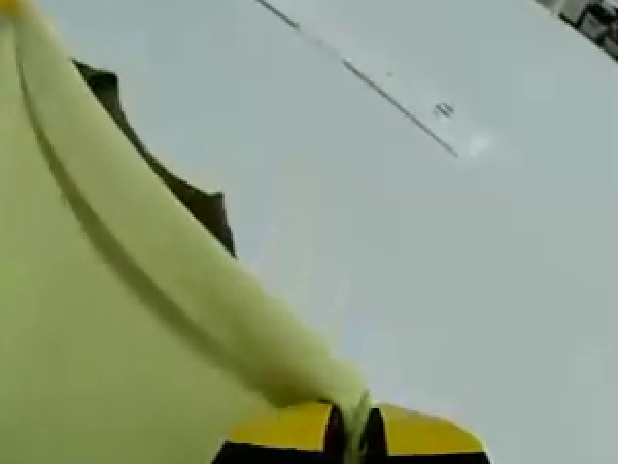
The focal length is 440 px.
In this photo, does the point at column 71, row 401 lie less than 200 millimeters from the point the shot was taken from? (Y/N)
Y
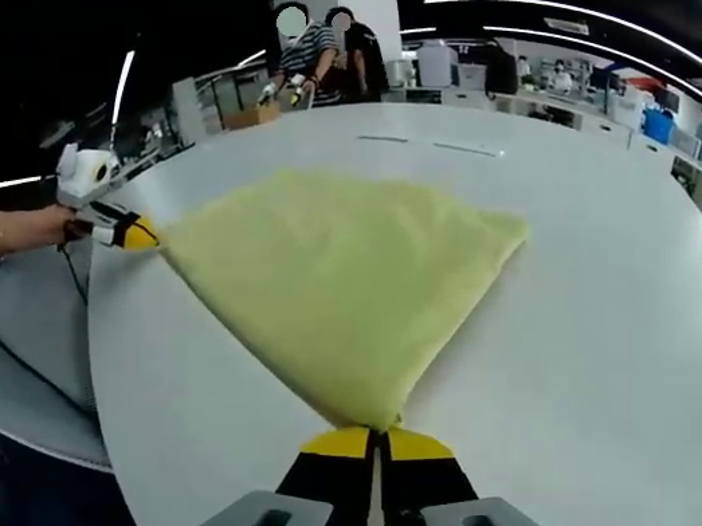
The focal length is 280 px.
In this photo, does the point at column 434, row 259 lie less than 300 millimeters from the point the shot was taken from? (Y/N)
Y
